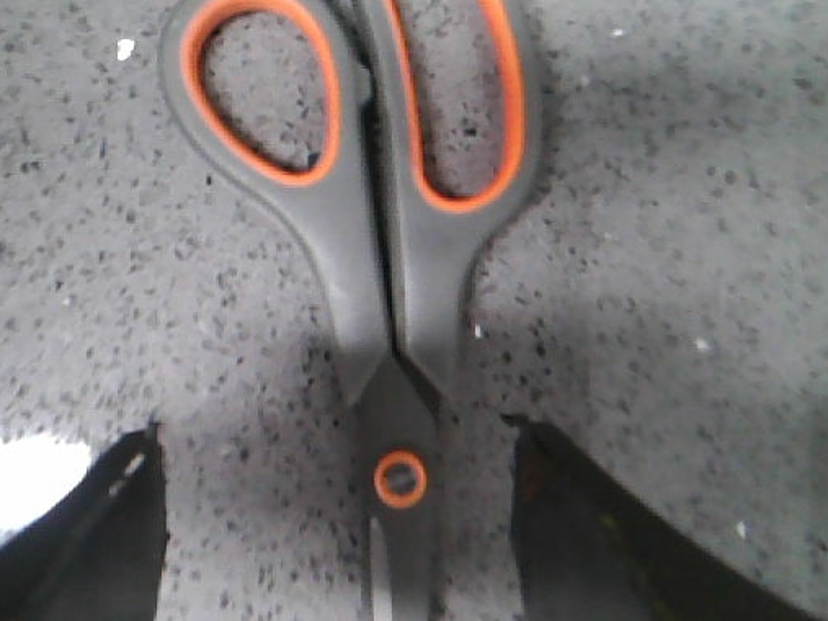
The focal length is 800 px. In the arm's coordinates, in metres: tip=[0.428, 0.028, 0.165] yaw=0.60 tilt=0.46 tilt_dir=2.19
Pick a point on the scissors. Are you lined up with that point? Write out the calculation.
Scissors: at (394, 250)
Spot straight below the gripper: (347, 440)
Error right in the image ~ 0.011 m
Error up in the image ~ 0.040 m
Image right, in the arm's axes = (cos(yaw), sin(yaw)) = (cos(0.60), sin(0.60)) = (0.825, 0.565)
Image up, in the arm's axes = (-sin(yaw), cos(yaw)) = (-0.565, 0.825)
Move = error right * image right + error up * image up = 0.011 * (0.825, 0.565) + 0.040 * (-0.565, 0.825) = (-0.014, 0.039) m
New position = tip + move = (0.428, 0.028) + (-0.014, 0.039) = (0.414, 0.067) m
Length of the move = sqrt((-0.014)**2 + 0.039**2) = 0.041 m
Lined up (within 0.02 m)? 0.041 >= 0.02, so no
